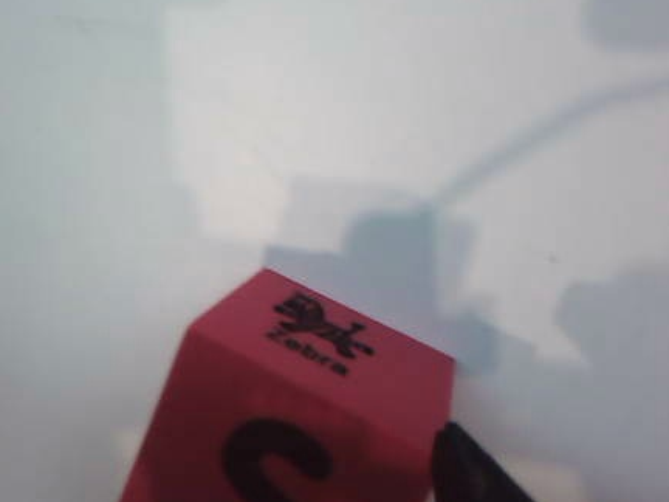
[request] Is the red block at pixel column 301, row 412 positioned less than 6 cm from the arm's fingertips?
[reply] yes
